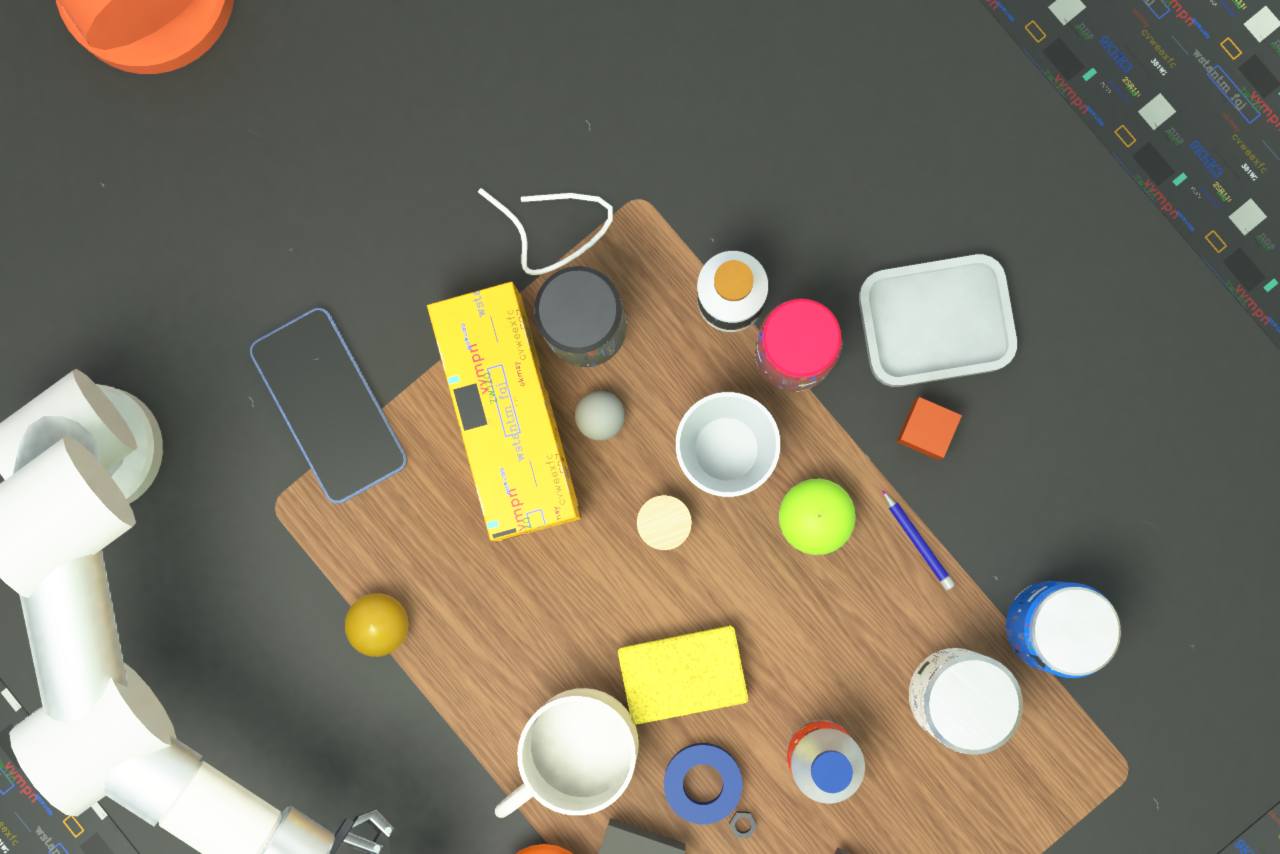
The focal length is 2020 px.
the depth at the spot at (120, 481) in meters? Number only.
1.60
What's the depth of the pen at (919, 542) in this frame in meters? Number only.
1.61
Measure how far the bottle at (732, 291) and the jar at (798, 344) are from each other. (in meters) Number only.
0.06
I want to know how far the bottle at (732, 291) is from the camera. (in meters) Number only.
1.52
What's the camera depth reading for the jar at (798, 344) in meters? Number only.
1.51
How far does the camera sit from the spot at (909, 535) in meters? Number only.
1.61
